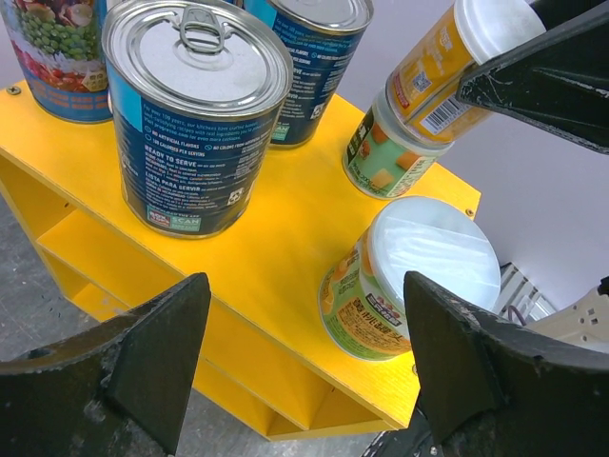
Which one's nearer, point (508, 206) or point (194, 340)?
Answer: point (194, 340)
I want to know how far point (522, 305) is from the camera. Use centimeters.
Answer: 78.1 cm
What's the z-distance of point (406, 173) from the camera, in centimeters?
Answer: 28.4 cm
